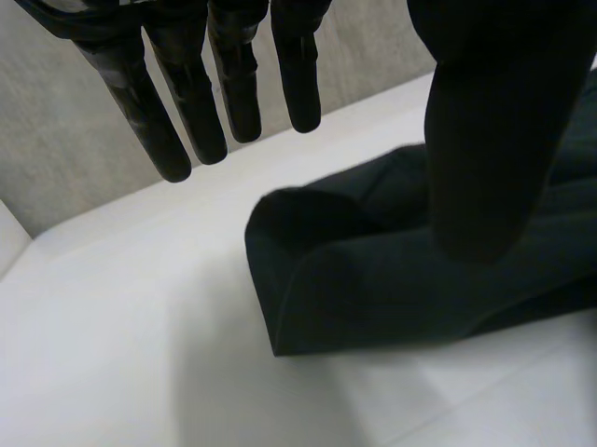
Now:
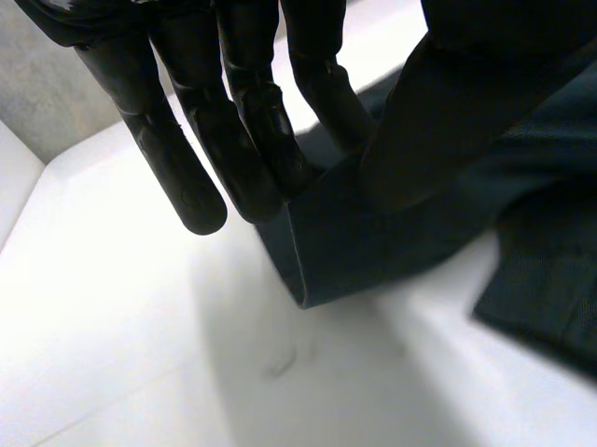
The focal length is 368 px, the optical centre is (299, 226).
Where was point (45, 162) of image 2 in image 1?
[32, 235]
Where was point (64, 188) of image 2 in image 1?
[46, 269]
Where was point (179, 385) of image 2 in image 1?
out of view
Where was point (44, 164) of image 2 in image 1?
[31, 237]
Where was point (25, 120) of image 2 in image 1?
[20, 192]
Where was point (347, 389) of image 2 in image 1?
out of view
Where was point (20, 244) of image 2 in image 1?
out of view
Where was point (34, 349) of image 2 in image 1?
out of view
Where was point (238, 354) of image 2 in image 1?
out of view
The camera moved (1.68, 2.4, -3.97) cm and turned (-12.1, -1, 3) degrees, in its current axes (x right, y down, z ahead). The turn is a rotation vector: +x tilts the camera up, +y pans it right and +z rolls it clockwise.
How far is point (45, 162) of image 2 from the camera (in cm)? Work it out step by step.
In image 1: (32, 235)
Lens distortion: small
Without the rotation = (32, 235) rotated by (12.1, 1, -3) degrees = (37, 171)
Disparity in y = 171 − 162 = 9 px, too small to triangulate
Depth by eye ≈ 61.2 cm
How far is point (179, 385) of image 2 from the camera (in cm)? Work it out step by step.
In image 1: out of view, so can't triangulate
Depth by eye ≈ 18.4 cm
